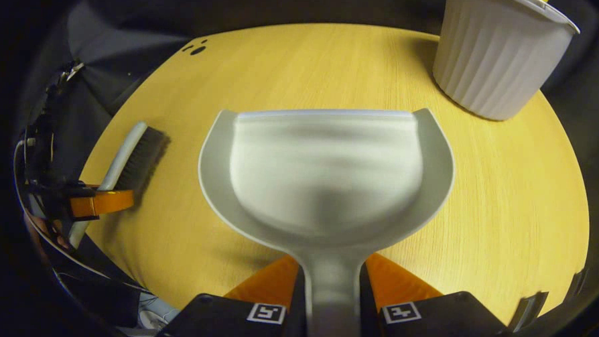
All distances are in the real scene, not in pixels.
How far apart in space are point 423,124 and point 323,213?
0.122 m

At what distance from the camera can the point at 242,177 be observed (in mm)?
187

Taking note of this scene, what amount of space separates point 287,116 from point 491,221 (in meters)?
0.238

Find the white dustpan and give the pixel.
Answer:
(325, 175)

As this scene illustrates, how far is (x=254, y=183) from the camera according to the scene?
0.183 metres

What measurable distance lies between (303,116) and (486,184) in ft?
0.684

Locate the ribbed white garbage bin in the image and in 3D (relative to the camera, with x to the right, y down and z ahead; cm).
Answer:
[494,45], at (18.5, -13.7, 10.6)

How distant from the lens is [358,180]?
0.169m

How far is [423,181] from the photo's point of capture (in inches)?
5.93

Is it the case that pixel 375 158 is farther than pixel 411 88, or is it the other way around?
pixel 411 88

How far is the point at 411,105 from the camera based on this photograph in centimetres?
22.7

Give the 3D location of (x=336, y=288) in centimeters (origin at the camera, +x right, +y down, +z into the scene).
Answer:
(1.6, 7.1, 9.4)

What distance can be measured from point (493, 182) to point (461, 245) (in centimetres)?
9.0

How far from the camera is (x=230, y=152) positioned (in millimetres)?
195

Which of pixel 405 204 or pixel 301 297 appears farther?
pixel 405 204

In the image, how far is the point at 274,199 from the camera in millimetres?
174

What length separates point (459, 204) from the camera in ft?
0.538

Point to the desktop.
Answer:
(504, 192)

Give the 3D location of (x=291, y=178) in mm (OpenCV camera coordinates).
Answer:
(-7, 10, 181)

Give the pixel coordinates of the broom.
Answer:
[132, 155]
